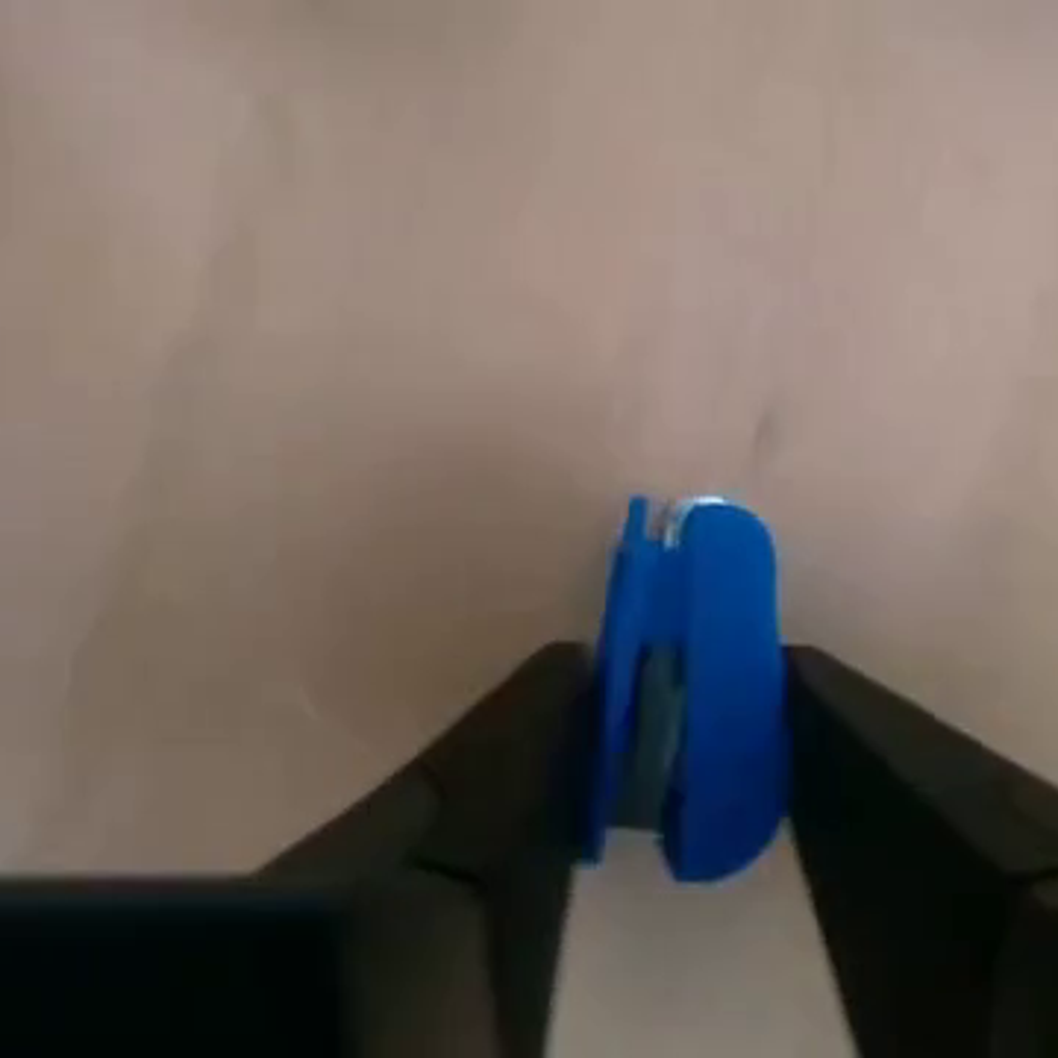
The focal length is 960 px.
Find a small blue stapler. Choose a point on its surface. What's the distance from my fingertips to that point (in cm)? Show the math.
Where the fingertips would meet: pixel (694, 690), depth: about 10.9 cm
Small blue stapler: pixel (692, 683), depth: about 9.5 cm
Ahead = object depth - fingertip depth = 9.5 - 10.9 = -1.4 cm
Right of the fingertips: about -0.2 cm
Down from the fingertips: about -0.3 cm
Straight-line distance = sqrt(ahead^2 + right^2 + down^2) = sqrt((-1.4)^2 + (-0.2)^2 + (-0.3)^2) = 1.4 cm
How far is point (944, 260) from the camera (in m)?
0.116
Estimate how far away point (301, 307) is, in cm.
10.5
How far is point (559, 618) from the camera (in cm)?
11.0
